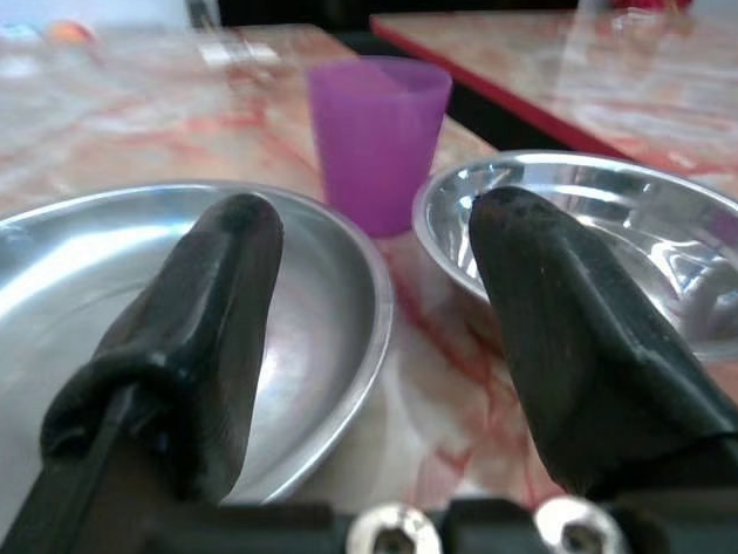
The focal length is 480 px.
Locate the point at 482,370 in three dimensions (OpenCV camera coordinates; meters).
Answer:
(0.043, 0.036, 0.180)

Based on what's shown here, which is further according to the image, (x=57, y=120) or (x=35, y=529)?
(x=57, y=120)

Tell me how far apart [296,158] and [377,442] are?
0.729 ft

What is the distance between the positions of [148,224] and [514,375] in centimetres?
19.6

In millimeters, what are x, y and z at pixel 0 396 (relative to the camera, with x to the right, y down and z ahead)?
(-128, 42, 164)

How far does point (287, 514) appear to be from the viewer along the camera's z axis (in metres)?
0.05

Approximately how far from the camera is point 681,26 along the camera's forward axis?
76.8 centimetres

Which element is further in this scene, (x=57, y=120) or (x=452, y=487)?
(x=57, y=120)

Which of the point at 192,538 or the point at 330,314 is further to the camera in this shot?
the point at 330,314

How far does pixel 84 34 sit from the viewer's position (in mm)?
855

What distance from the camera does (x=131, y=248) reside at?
0.21 metres

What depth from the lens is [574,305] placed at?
0.202 ft

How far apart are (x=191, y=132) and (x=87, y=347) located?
0.24m

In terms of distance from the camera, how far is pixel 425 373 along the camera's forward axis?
178 millimetres

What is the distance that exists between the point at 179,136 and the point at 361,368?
0.30 metres

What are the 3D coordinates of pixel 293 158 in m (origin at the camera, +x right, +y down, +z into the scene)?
(-0.052, -0.081, 0.323)

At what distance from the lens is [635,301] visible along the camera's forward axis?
0.06m

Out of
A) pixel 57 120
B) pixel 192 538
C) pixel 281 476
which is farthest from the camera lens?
pixel 57 120

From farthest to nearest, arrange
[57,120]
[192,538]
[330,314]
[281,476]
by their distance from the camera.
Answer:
1. [57,120]
2. [330,314]
3. [281,476]
4. [192,538]

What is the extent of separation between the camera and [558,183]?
234mm

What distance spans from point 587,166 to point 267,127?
0.822 feet

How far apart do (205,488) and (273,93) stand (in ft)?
1.50

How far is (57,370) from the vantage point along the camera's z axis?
17.3cm
